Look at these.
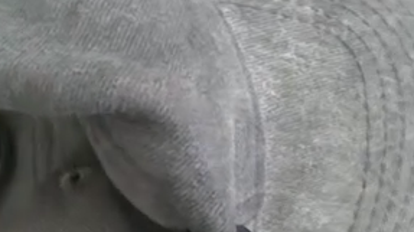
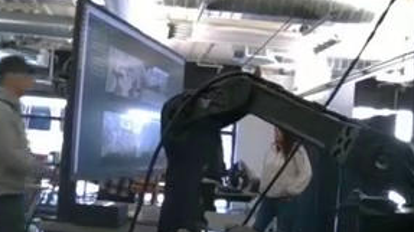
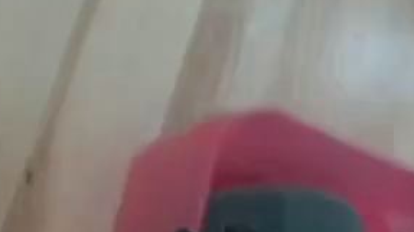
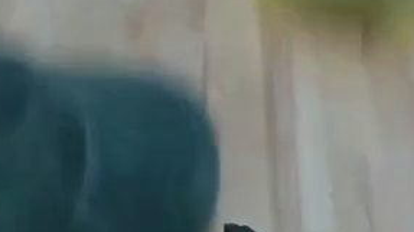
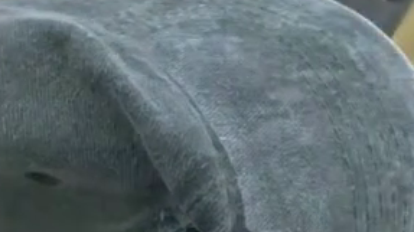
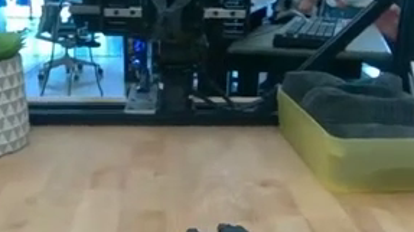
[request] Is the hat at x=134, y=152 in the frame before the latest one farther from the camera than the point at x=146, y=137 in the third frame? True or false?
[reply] false
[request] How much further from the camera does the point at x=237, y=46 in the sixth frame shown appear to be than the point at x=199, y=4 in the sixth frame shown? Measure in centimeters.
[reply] 58.3 cm
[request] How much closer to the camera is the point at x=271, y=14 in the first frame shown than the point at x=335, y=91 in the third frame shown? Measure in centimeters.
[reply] 12.2 cm
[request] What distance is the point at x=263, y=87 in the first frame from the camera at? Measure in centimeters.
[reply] 12.1 cm
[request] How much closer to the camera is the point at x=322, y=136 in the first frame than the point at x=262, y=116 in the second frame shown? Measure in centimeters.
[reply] 42.6 cm
